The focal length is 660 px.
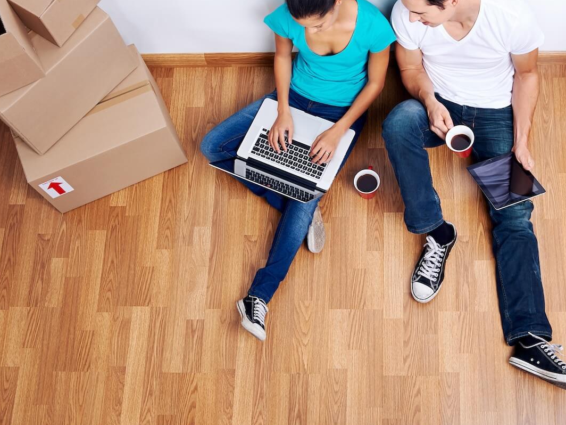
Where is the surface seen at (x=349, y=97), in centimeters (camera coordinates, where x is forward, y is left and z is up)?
(202, -21, 35)

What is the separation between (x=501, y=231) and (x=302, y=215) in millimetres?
612

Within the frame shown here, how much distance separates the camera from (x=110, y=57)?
6.57ft

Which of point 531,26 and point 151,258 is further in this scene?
point 151,258

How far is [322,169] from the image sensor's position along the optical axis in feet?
6.40

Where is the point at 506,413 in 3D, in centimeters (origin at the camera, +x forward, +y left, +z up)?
(188, -66, -59)

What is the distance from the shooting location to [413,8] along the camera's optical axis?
5.42ft

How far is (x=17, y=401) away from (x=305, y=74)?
1317 millimetres

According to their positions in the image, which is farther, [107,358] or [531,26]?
[107,358]

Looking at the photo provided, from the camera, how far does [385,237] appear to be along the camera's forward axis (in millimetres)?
2096

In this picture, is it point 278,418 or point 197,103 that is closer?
point 278,418

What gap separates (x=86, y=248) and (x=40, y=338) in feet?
1.01

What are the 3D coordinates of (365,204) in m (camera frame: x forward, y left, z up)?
(2.14, -0.27, 0.03)

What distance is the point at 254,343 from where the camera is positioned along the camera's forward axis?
6.71ft

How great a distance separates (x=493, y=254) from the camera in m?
2.02

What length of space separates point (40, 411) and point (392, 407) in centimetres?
105

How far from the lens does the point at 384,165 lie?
2.18 m

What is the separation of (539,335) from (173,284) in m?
1.13

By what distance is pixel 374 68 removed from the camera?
1934 millimetres

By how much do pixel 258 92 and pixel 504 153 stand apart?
2.91ft

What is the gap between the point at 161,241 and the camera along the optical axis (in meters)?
2.19
